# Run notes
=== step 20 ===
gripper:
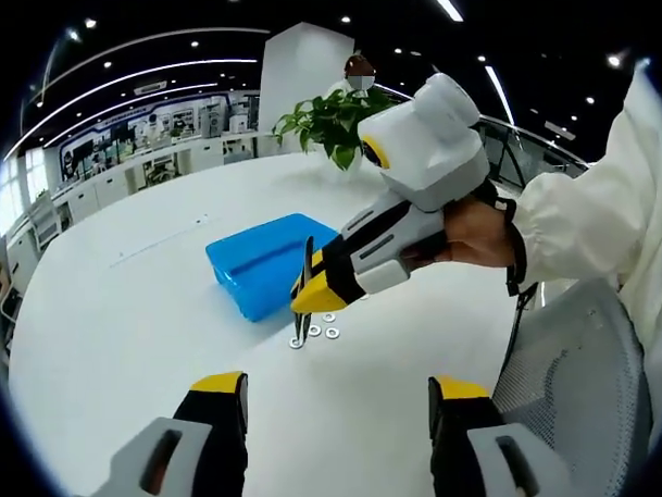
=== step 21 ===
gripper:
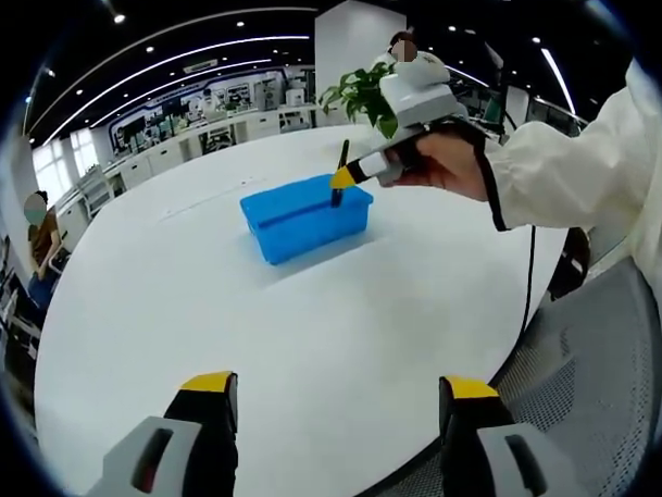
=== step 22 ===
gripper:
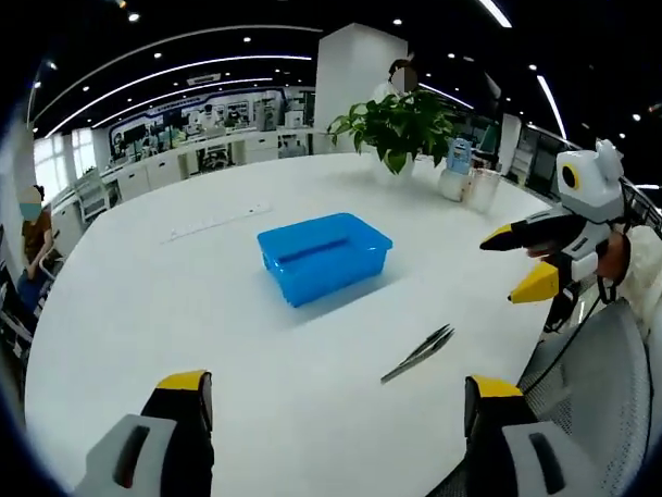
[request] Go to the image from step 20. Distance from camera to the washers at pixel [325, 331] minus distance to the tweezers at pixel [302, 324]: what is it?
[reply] 3.7 cm.
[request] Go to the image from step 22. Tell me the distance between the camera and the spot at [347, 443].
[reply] 14.8 cm.
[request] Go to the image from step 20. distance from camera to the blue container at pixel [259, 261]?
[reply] 33.9 cm.
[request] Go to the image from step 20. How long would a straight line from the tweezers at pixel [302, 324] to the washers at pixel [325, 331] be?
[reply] 4.7 cm.
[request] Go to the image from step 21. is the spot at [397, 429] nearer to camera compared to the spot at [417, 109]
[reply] Yes.
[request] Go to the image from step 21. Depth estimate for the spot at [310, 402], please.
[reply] 16.1 cm.
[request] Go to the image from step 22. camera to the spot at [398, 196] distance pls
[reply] 64.1 cm.
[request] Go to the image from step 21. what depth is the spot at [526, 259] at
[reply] 28.1 cm.
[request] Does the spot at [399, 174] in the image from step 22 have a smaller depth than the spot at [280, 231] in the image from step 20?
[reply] No.
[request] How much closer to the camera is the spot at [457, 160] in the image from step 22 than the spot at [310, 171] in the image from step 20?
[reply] 22.5 cm.
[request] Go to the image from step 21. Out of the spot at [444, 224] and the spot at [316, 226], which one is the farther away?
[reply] The spot at [444, 224].
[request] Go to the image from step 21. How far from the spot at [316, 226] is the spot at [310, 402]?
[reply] 20.4 cm.
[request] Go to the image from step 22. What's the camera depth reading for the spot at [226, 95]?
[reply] 438.9 cm.
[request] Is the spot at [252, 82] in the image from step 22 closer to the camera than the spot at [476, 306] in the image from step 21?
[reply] No.
